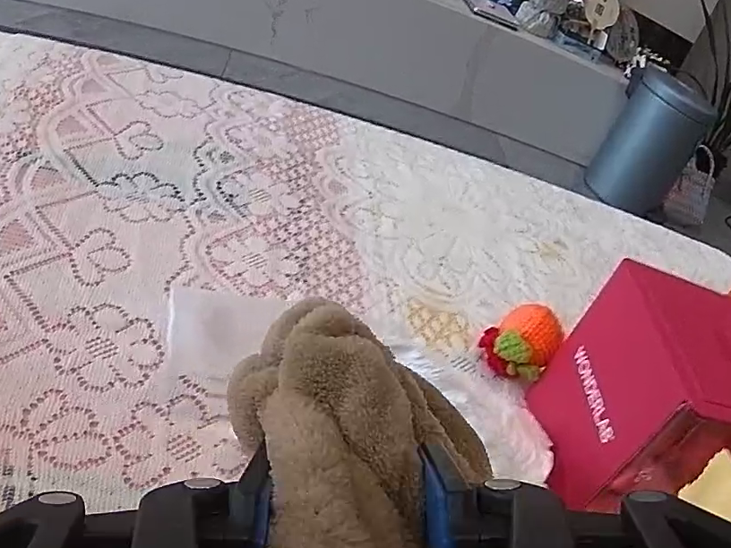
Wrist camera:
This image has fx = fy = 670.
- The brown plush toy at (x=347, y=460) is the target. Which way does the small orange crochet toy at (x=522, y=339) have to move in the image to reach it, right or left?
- left
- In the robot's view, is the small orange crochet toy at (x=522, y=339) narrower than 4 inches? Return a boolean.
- true
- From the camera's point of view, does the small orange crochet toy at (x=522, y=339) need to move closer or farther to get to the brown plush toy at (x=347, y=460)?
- closer
